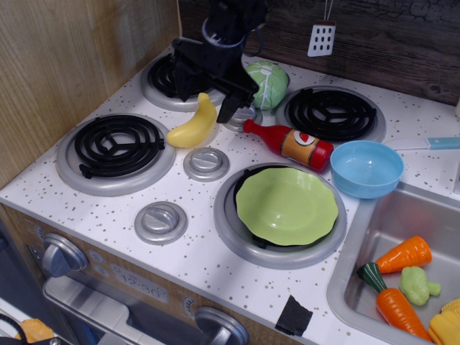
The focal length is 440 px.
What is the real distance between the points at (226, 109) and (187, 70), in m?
0.06
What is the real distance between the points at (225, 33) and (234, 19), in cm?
1.9
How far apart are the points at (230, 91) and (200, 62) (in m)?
0.04
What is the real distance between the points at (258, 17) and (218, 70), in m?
0.07
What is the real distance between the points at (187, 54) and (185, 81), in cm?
3.9
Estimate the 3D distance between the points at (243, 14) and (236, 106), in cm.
10.8
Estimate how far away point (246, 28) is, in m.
0.39
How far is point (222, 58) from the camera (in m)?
0.42
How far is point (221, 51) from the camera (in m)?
0.41
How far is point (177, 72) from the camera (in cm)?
46.2
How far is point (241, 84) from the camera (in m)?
0.44
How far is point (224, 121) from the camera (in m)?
0.48
